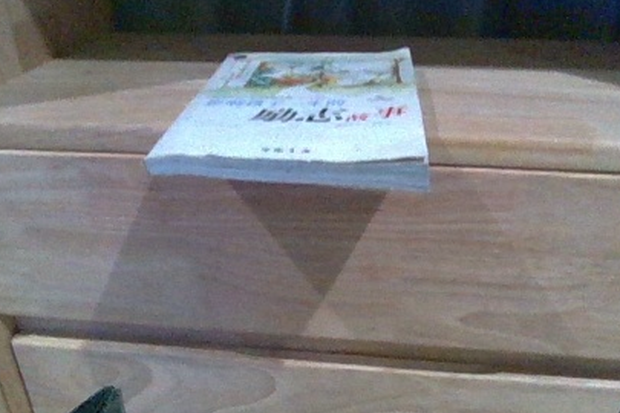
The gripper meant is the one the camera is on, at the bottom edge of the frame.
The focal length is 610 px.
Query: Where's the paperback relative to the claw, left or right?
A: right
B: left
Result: B
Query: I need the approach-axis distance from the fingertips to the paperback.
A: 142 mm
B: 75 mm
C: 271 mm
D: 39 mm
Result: C
